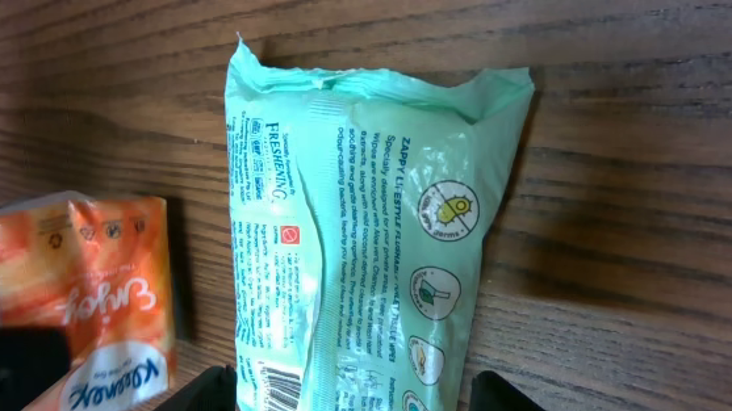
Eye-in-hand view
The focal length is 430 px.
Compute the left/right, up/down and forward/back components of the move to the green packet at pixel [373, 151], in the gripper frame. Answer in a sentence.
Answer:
It's 0.4 centimetres to the right, 4.9 centimetres up and 1.9 centimetres forward in the gripper's frame.
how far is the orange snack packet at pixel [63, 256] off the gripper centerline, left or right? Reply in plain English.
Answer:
9.0 centimetres to the left to line up with the orange snack packet at pixel [63, 256].
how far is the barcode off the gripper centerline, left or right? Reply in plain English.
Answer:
2.4 centimetres to the left to line up with the barcode.
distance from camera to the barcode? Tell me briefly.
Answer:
Depth: 13.7 centimetres.
